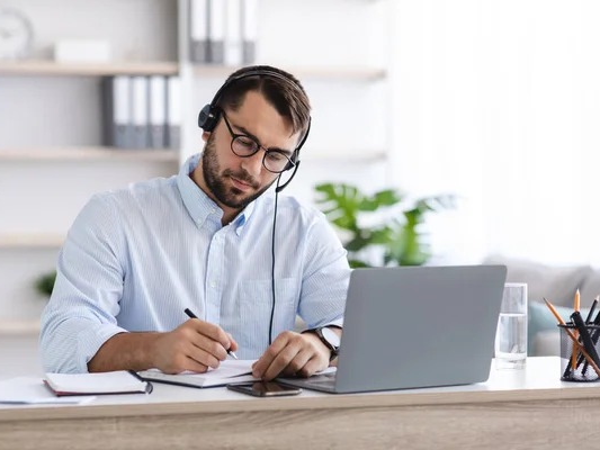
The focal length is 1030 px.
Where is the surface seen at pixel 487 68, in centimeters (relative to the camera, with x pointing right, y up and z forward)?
(78, 65, 429)

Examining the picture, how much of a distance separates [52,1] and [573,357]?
10.8ft

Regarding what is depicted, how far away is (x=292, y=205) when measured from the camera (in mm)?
2313

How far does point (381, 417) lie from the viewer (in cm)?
154

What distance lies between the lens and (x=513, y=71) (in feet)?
13.4

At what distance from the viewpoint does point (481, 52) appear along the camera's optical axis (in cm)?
434

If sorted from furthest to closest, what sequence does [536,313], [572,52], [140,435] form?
1. [572,52]
2. [536,313]
3. [140,435]

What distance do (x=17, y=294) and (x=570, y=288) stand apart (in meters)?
2.30

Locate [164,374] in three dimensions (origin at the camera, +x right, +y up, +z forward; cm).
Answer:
(-22, -24, 169)

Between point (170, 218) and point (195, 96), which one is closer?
point (170, 218)

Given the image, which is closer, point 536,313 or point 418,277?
point 418,277

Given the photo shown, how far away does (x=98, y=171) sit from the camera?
448 cm

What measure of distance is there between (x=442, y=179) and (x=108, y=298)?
2756 millimetres

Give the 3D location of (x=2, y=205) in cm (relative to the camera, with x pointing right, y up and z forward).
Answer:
(-126, 8, 440)

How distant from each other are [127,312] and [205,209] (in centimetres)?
27

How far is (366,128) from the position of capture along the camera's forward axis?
478 cm

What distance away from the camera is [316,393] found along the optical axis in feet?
5.13

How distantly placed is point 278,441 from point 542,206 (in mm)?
2633

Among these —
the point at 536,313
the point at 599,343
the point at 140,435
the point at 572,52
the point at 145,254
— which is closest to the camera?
the point at 140,435

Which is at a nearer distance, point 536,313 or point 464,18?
point 536,313

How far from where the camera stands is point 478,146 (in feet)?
14.3

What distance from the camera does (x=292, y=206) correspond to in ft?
7.58

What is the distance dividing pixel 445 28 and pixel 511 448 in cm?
319
